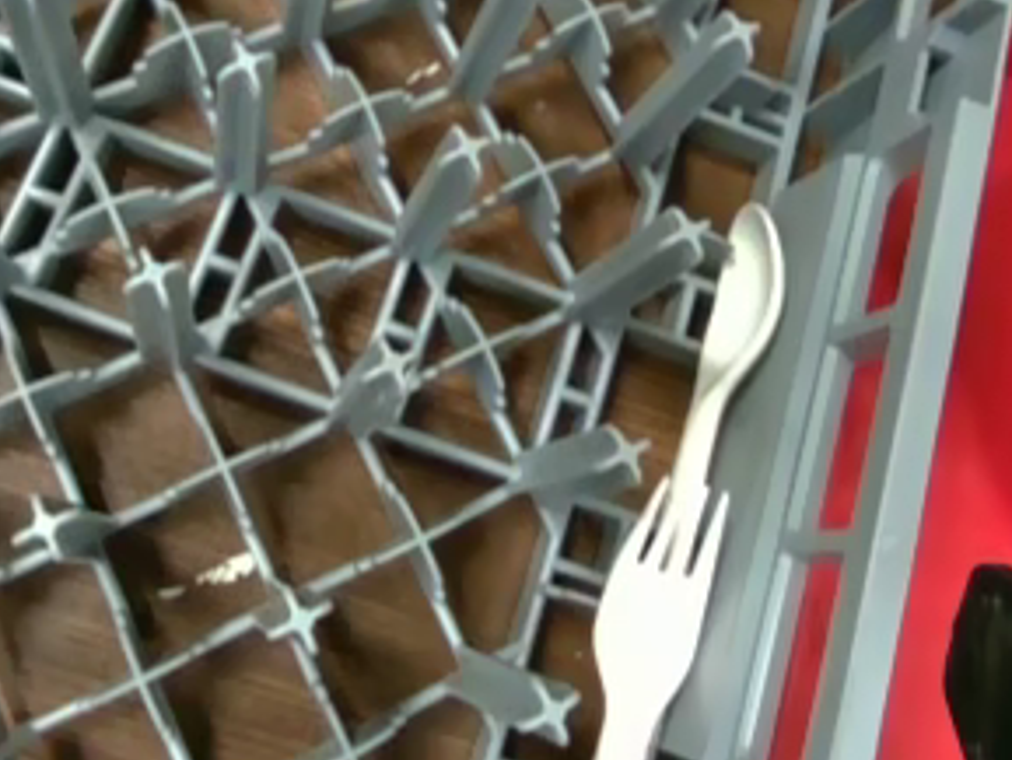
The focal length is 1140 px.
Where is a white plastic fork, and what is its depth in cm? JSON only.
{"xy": [653, 611], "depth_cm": 27.6}
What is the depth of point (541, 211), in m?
0.339
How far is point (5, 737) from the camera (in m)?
0.276
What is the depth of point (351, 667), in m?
0.303
